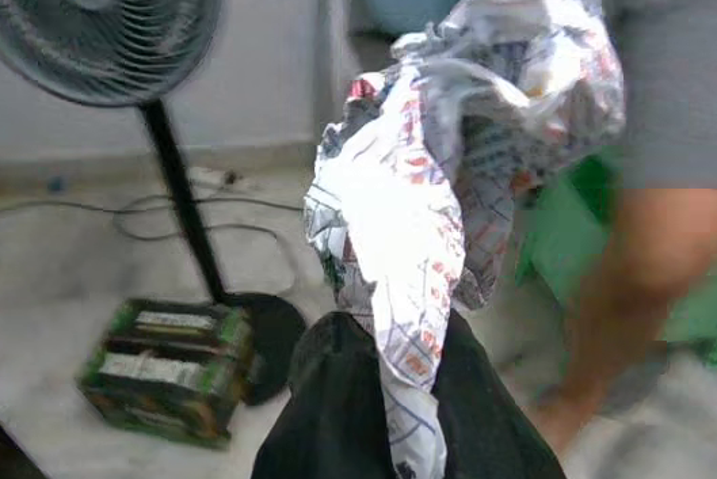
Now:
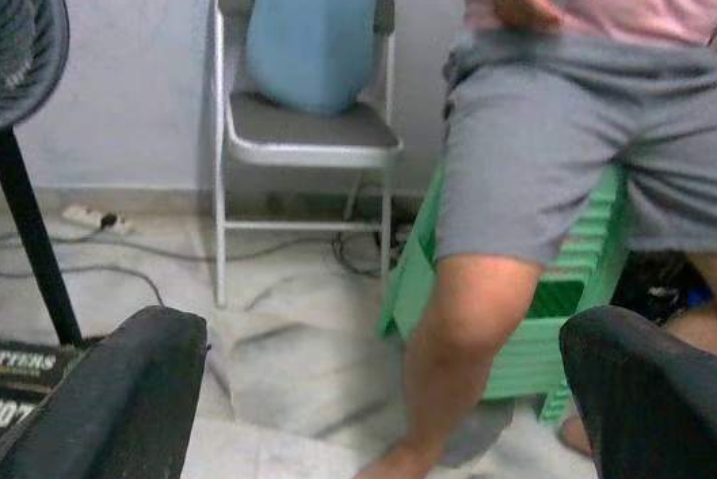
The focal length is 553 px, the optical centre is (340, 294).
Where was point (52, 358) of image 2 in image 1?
[206, 317]
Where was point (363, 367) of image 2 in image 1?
[503, 313]
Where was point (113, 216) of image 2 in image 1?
[234, 174]
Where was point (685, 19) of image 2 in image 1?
out of view
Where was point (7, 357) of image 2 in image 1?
[165, 317]
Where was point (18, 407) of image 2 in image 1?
[183, 365]
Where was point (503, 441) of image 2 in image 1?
[664, 389]
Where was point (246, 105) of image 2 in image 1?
[367, 45]
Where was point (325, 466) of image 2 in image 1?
hidden
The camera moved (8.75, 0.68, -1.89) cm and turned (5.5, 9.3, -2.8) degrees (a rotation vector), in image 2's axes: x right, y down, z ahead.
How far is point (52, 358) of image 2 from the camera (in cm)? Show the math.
In image 1: (206, 317)
Lens distortion: small
Corrected for the turn = (206, 317) rotated by (-5.5, -9.3, 2.8) degrees = (102, 364)
Shift in x = 102 − 52 = 50 px
Pixels from centre = 102 − 340 = -238 px
Depth = (focal length × move right − pixels from centre × move ahead) ÷ shift = (553 × 8.75 − (-238) × (-1.89)) ÷ 50 = (4838.75 − 449.82) ÷ 50 = 4388.93 ÷ 50 = 87.8 cm
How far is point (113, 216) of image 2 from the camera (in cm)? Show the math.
In image 1: (234, 174)
Lens distortion: small
Corrected for the turn = (234, 174) rotated by (-5.5, -9.3, 2.8) degrees = (145, 217)
Shift in x = 145 − 113 = 32 px
Pixels from centre = 145 − 340 = -195 px
Depth = (focal length × move right − pixels from centre × move ahead) ÷ shift = (553 × 8.75 − (-195) × (-1.89)) ÷ 32 = (4838.75 − 368.55) ÷ 32 = 4470.2 ÷ 32 = 139.7 cm
